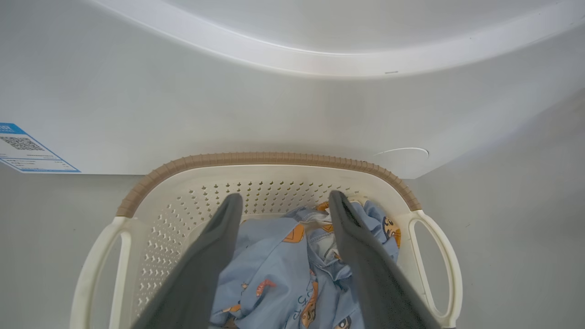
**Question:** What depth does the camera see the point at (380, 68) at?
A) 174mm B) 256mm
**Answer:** A) 174mm

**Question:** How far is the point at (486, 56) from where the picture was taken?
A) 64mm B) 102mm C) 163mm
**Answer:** C) 163mm

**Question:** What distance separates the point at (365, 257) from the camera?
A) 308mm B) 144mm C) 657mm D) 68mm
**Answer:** D) 68mm

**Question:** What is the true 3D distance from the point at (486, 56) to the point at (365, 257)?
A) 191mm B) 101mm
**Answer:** A) 191mm

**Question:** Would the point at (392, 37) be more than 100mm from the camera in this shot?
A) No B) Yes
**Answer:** B) Yes

